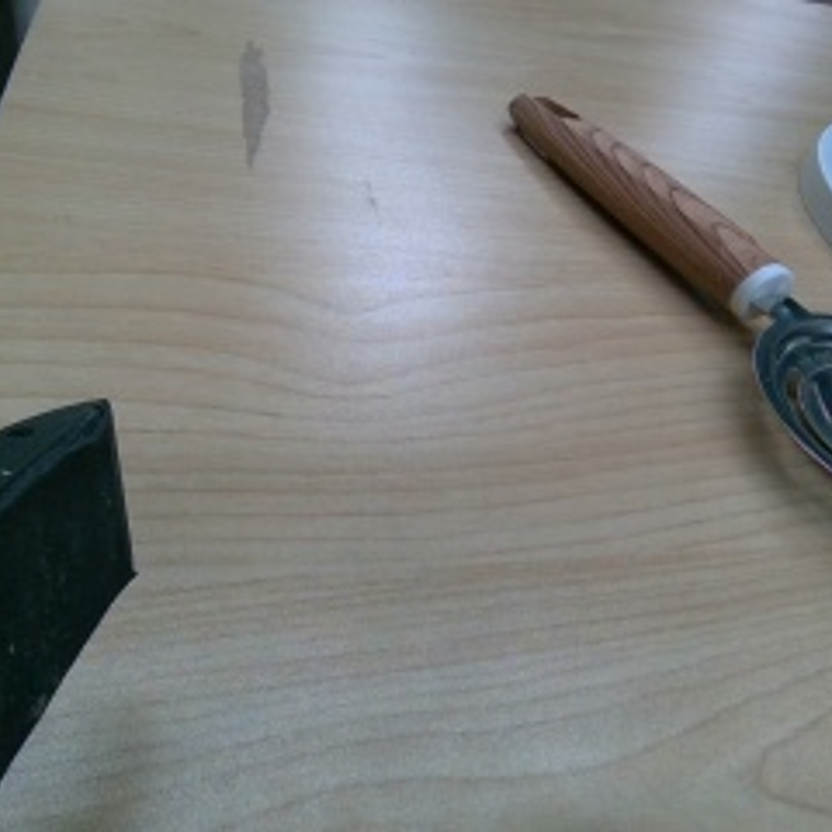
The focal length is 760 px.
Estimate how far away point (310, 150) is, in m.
0.234
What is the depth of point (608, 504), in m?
0.158
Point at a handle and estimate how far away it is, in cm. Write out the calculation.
Location: (681, 230)
Endpoints: (624, 228), (668, 175)
Apparent size = sqrt((668 - 624)^2 + (228 - 175)^2) = 69 px
True size ≈ 2.0 cm
Depth = focal length * true size / apparent size = 760 * 2.0 / 69 = 22.0 cm
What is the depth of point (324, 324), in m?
0.179
